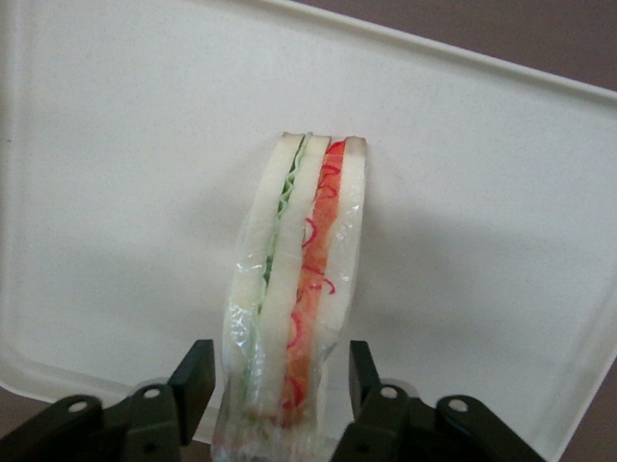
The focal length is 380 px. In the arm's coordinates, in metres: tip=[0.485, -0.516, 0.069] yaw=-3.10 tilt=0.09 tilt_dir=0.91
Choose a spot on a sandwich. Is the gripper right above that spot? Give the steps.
Sandwich: at (304, 290)
Spot straight below the gripper: (283, 355)
Error right in the picture: about 0.011 m
Error up in the picture: about 0.037 m
Picture right, in the arm's axes = (cos(yaw), sin(yaw)) = (cos(-3.10), sin(-3.10)) = (-0.999, -0.042)
Picture up, in the arm's axes = (-sin(yaw), cos(yaw)) = (0.042, -0.999)
Move = error right * picture right + error up * picture up = 0.011 * (-0.999, -0.042) + 0.037 * (0.042, -0.999) = (-0.009, -0.037) m
Target = tip + move = (0.485, -0.516) + (-0.009, -0.037) = (0.476, -0.553) m
Distance to move = sqrt((-0.009)^2 + (-0.037)^2) = 0.038 m
Lined up (within 0.02 m)? 0.038 >= 0.02, so no
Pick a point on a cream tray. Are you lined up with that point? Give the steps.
Cream tray: at (145, 192)
Spot straight below the gripper: (283, 355)
Error right in the picture: about -0.086 m
Error up in the picture: about 0.065 m
Picture right, in the arm's axes = (cos(yaw), sin(yaw)) = (cos(-3.10), sin(-3.10)) = (-0.999, -0.042)
Picture up, in the arm's axes = (-sin(yaw), cos(yaw)) = (0.042, -0.999)
Move = error right * picture right + error up * picture up = -0.086 * (-0.999, -0.042) + 0.065 * (0.042, -0.999) = (0.089, -0.061) m
Target = tip + move = (0.485, -0.516) + (0.089, -0.061) = (0.574, -0.577) m
Distance to move = sqrt(0.089^2 + (-0.061)^2) = 0.108 m
Lined up (within 0.02 m)? 0.108 >= 0.02, so no
